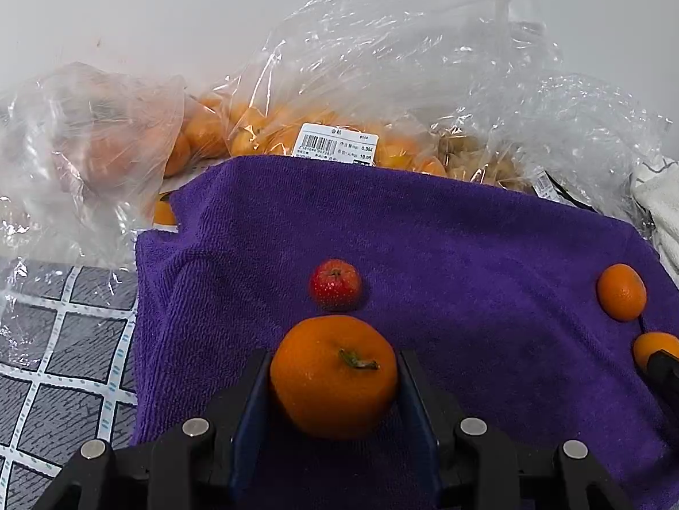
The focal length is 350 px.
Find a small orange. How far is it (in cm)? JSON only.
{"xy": [334, 367], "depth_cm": 9.9}
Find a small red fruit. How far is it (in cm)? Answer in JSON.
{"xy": [334, 282], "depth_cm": 15.4}
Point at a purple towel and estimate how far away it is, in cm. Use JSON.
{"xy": [481, 279], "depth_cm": 19.4}
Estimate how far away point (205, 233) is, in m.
0.139
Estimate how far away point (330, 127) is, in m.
0.242
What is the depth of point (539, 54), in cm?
26.2
